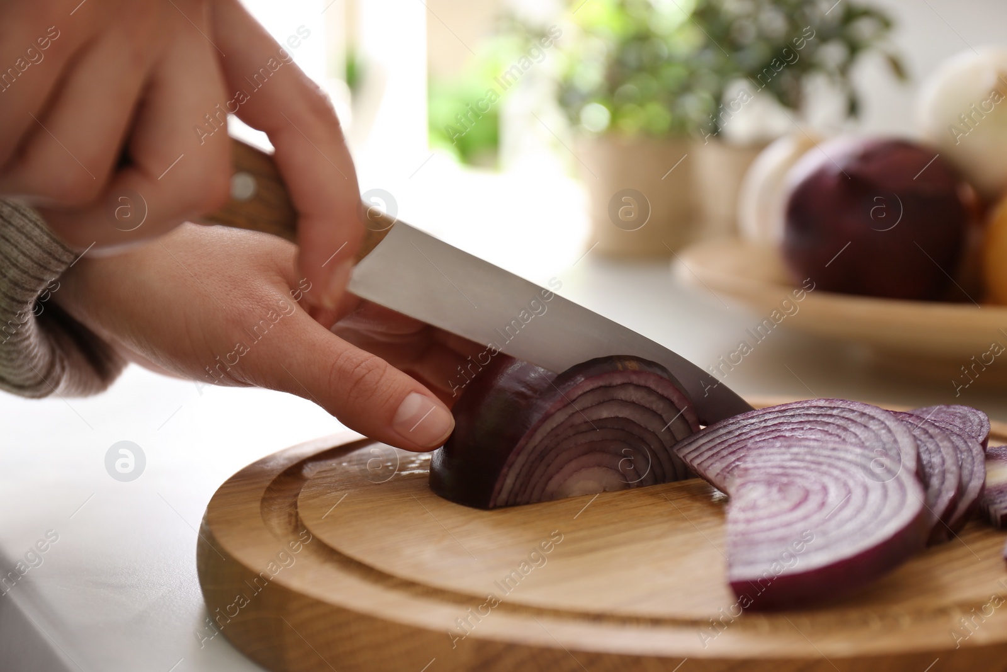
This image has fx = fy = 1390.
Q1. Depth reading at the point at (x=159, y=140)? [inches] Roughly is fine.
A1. 16 in

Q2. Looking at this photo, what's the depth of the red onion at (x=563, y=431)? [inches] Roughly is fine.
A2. 20 in

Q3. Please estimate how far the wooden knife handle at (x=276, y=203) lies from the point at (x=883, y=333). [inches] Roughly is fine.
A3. 13 in

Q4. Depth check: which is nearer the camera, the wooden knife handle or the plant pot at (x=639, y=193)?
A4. The wooden knife handle

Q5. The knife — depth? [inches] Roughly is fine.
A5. 20 in

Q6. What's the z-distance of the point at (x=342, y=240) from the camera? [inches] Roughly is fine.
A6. 18 in

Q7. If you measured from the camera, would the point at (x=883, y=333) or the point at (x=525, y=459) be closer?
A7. The point at (x=525, y=459)

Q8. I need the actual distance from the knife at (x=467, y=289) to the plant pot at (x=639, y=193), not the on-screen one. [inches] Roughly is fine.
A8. 23 in

